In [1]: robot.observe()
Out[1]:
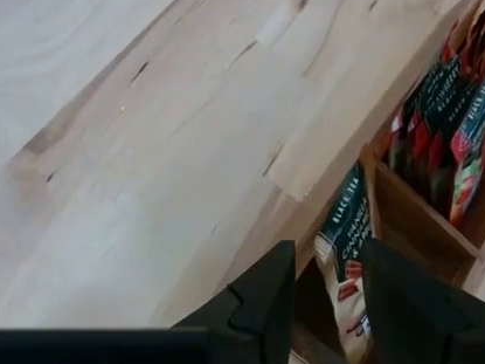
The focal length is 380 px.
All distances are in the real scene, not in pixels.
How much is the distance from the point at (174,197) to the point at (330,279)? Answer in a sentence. The distance separating the point at (174,197) and the point at (330,279) is roughly 9.4 cm.
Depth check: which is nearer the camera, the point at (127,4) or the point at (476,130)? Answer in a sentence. Between the point at (127,4) and the point at (476,130), the one that comes first in depth is the point at (476,130).
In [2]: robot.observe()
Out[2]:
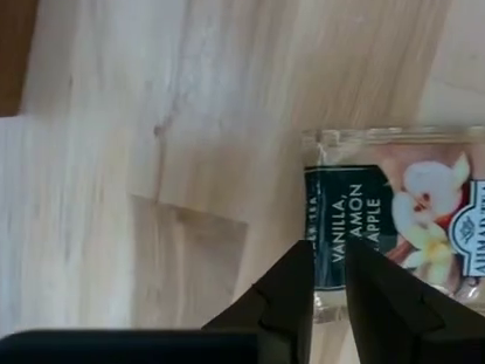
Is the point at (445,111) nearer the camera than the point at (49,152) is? Yes
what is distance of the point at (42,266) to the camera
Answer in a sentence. In camera coordinates, the point at (42,266) has a depth of 14.6 cm.
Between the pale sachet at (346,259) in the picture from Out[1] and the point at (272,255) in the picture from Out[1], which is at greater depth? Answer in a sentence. Comparing the point at (272,255) in the picture from Out[1] and the pale sachet at (346,259) in the picture from Out[1], the more distant object is the pale sachet at (346,259) in the picture from Out[1].
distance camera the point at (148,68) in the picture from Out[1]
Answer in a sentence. Seen from the camera, the point at (148,68) in the picture from Out[1] lies at a depth of 19.9 cm.
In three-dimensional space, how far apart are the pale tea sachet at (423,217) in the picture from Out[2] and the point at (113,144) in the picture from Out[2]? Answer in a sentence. The actual distance between the pale tea sachet at (423,217) in the picture from Out[2] and the point at (113,144) in the picture from Out[2] is close to 10.4 cm.
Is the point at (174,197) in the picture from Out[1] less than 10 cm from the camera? No
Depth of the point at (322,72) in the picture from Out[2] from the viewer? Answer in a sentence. The distance between the lens and the point at (322,72) in the picture from Out[2] is 11.5 cm.
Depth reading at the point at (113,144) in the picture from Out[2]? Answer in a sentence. The depth of the point at (113,144) in the picture from Out[2] is 13.1 cm.
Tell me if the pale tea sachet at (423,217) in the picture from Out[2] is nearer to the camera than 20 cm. Yes
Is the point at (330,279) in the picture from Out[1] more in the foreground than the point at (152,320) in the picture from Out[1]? Yes
